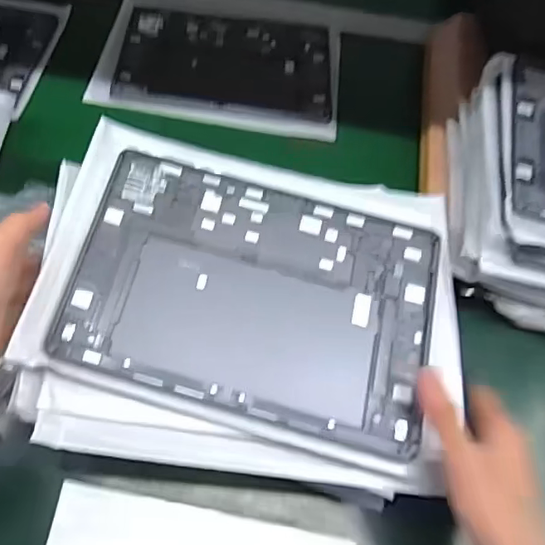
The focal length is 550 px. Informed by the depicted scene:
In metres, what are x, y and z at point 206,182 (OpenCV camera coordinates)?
(-0.054, -0.072, 0.422)

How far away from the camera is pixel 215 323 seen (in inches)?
15.48

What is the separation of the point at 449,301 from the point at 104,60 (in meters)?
0.46

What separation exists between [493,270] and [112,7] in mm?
541

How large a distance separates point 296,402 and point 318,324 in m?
0.06

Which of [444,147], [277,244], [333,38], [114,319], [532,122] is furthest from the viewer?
[333,38]

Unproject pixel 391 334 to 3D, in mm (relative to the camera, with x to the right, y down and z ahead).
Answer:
(81, 42, 410)

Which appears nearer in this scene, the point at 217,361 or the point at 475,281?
the point at 217,361

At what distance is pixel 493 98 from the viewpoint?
1.672 ft

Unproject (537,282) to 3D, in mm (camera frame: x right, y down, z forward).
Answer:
(208, 4, 474)

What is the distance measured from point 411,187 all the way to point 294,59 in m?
0.22

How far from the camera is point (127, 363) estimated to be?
367 mm

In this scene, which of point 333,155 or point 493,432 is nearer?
point 493,432

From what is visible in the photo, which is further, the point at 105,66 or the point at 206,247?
the point at 105,66

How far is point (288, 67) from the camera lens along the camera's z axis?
656 millimetres

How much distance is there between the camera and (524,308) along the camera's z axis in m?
0.51

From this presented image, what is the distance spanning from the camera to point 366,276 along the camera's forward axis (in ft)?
1.38

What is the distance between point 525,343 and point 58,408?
39.2 cm

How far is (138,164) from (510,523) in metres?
0.34

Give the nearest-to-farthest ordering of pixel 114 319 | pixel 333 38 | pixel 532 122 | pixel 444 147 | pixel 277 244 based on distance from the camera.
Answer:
pixel 114 319
pixel 277 244
pixel 532 122
pixel 444 147
pixel 333 38

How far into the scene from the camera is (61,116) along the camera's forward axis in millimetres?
554

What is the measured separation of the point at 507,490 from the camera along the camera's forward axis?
0.37 meters

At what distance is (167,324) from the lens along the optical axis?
1.267ft
